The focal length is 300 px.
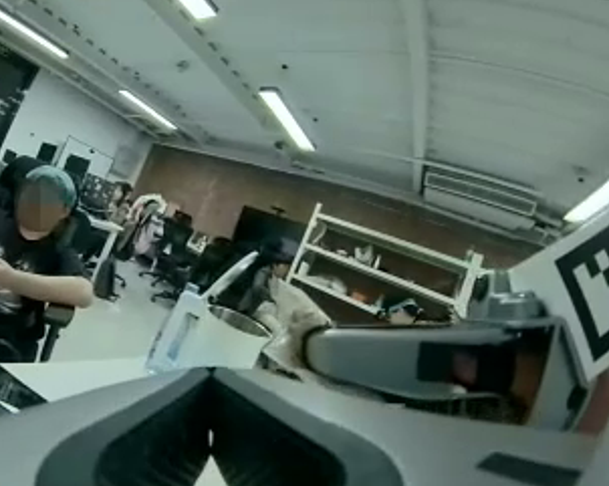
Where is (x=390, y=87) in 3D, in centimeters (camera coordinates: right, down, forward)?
(82.9, -137.0, 263.9)

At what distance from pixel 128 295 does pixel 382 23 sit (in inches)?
142.75

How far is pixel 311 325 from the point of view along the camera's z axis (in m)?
0.169

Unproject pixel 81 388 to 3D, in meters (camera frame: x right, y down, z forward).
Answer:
(-0.380, 0.276, 0.422)

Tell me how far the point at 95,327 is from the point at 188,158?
387.7 cm

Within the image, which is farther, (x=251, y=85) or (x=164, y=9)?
(x=251, y=85)

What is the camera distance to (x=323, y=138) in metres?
4.149

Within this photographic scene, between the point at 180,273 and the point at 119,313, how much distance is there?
3.656 ft

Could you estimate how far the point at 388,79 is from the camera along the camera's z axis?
2.533 meters

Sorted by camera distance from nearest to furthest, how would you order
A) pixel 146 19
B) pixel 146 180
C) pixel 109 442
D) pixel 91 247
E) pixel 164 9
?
pixel 109 442 < pixel 164 9 < pixel 146 19 < pixel 91 247 < pixel 146 180

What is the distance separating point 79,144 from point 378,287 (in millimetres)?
4867

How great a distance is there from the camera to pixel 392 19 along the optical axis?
1.850 meters

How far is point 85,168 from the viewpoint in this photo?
244.7cm

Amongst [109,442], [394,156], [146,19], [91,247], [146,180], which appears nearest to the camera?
[109,442]

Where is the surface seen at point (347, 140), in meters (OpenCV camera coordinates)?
(0.604, -1.333, 3.980)

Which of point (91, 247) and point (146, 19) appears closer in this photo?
point (146, 19)

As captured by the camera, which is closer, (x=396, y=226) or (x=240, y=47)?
(x=240, y=47)

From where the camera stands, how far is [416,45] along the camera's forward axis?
179.2cm

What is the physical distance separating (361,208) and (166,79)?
3378mm

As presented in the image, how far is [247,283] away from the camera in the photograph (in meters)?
3.519

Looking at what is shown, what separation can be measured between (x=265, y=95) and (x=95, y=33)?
2.430 meters

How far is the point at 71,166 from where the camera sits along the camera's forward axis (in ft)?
8.280

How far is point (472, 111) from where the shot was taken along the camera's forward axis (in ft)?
8.374
